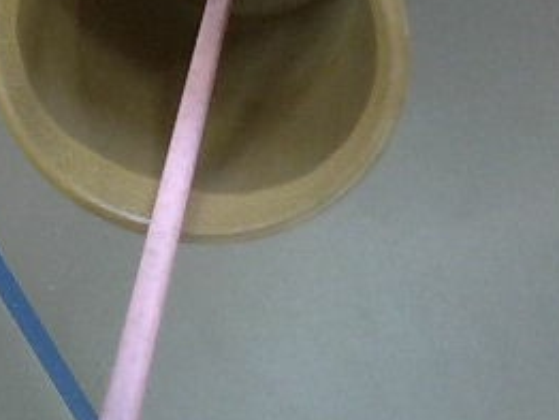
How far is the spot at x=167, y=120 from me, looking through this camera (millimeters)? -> 233
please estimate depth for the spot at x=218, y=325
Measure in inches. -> 14.8
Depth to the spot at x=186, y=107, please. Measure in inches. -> 8.3
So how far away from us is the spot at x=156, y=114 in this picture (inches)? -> 9.2
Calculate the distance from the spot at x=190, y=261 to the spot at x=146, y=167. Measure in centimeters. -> 15.1
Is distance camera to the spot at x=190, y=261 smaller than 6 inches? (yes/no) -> No
